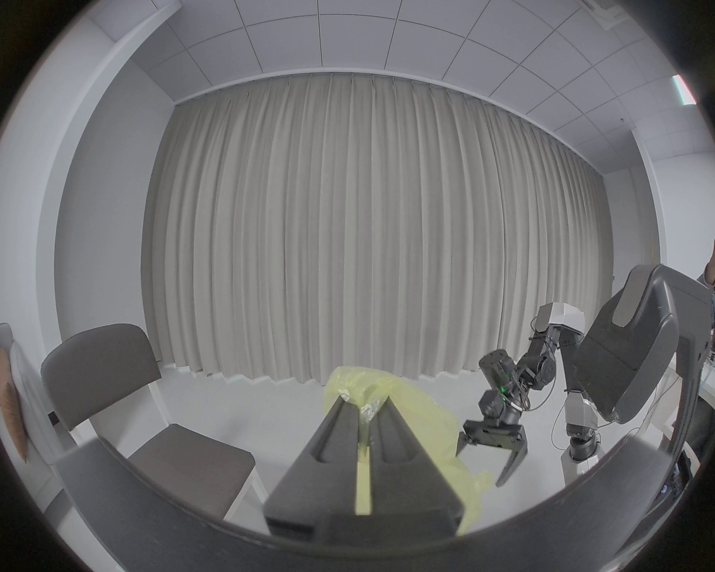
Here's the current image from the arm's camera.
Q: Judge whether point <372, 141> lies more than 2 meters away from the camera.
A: No.
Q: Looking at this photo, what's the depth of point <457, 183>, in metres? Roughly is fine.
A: It's about 1.3 meters away.
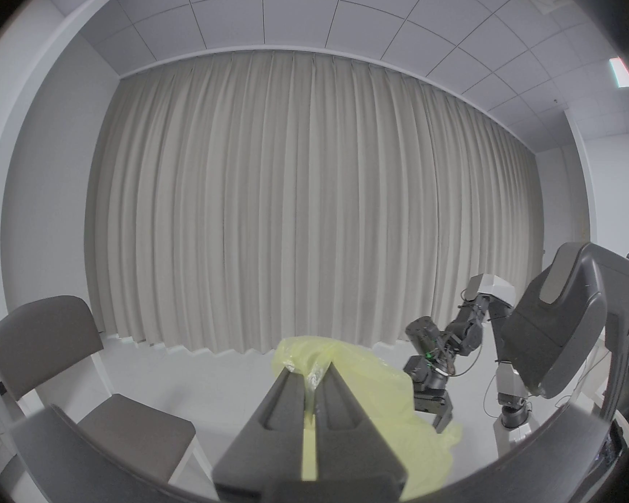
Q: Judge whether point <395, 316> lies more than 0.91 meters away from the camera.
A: Yes.
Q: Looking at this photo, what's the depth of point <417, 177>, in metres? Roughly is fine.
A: It's about 1.4 meters away.
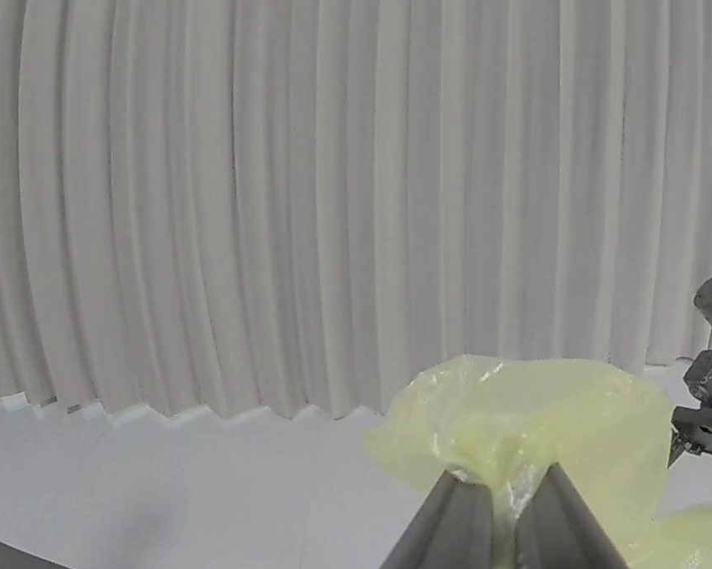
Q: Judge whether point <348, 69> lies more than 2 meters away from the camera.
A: No.
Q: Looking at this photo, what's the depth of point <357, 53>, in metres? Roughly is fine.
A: It's about 1.2 meters away.
